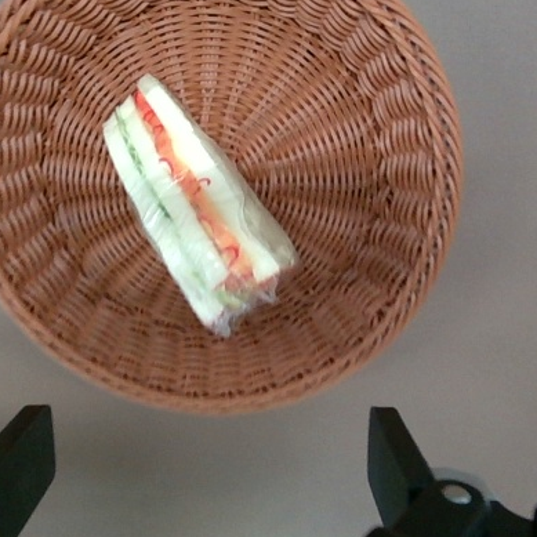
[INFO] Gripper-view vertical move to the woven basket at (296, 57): up
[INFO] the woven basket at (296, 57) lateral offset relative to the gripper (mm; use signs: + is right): 38
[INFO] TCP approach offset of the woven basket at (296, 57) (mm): 186
